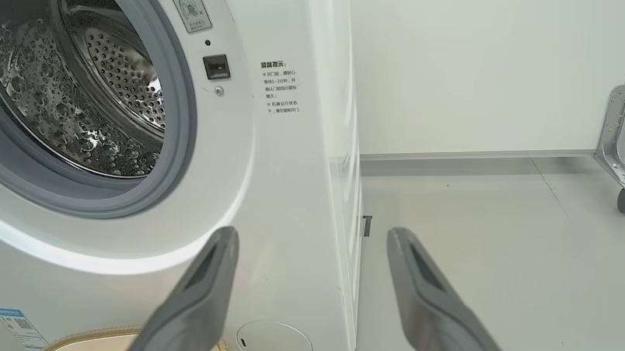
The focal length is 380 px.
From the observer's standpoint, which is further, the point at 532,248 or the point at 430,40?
the point at 430,40

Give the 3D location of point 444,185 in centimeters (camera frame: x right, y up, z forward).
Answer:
(34.6, -2.7, 103.3)

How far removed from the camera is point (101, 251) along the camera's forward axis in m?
0.49

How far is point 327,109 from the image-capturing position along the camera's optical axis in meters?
0.36

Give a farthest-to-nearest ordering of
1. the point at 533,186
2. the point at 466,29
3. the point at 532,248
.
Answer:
the point at 533,186, the point at 466,29, the point at 532,248

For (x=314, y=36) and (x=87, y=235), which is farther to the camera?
(x=87, y=235)

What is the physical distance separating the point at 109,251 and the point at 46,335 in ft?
0.83

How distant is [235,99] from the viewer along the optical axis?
0.37 m

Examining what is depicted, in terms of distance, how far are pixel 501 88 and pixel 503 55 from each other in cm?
7.0

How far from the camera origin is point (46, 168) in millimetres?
497

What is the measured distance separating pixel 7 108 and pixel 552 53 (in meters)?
0.98

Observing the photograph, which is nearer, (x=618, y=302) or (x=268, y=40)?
(x=268, y=40)

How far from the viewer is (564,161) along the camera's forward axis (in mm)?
1075

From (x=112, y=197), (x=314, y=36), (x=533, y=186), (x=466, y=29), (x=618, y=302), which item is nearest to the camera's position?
(x=314, y=36)

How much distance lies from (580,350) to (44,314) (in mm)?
821

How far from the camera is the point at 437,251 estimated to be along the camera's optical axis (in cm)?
79.7

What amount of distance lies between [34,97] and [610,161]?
120.1 cm

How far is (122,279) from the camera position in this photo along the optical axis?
1.580 ft

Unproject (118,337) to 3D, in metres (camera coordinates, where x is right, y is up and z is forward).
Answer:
(-0.268, -0.221, 0.491)

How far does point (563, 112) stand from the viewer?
908 millimetres

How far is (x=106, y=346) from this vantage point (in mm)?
493

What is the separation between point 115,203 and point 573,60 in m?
0.92

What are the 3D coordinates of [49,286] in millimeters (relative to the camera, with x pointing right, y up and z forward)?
(-377, -156, 511)
